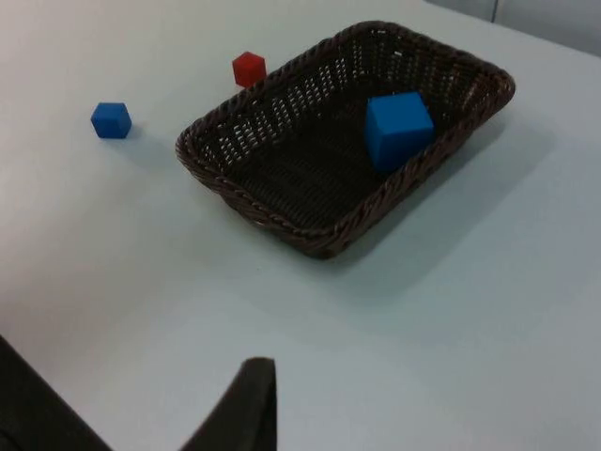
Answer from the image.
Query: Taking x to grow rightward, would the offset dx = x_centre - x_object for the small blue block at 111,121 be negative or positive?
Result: positive
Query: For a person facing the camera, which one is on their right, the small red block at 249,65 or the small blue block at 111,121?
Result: the small blue block
